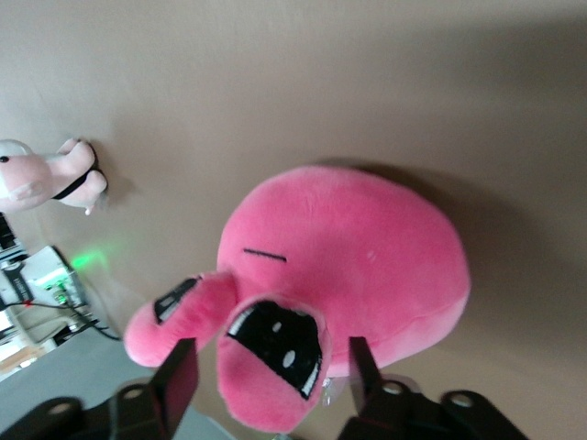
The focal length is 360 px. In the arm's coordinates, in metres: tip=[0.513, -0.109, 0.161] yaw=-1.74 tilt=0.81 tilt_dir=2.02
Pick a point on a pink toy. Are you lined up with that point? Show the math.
Pink toy: pixel (348, 266)
Where the gripper would land if lowered vertically: (276, 346)
Offset right in the image ≈ -0.002 m
Offset up in the image ≈ 0.008 m
Image right, in the arm's axes = (cos(yaw), sin(yaw)) = (cos(-1.74), sin(-1.74)) = (-0.168, -0.986)
Image up, in the arm's axes = (-sin(yaw), cos(yaw)) = (0.986, -0.168)
Move = offset right × image right + offset up × image up = -0.002 × (-0.168, -0.986) + 0.008 × (0.986, -0.168) = (0.008, 0.001) m
New position = tip + move = (0.513, -0.109) + (0.008, 0.001) = (0.521, -0.108) m
Length of the move = √(0.008² + 0.001²) = 0.008 m
Lined up (within 0.02 m)? 0.008 < 0.02, so yes
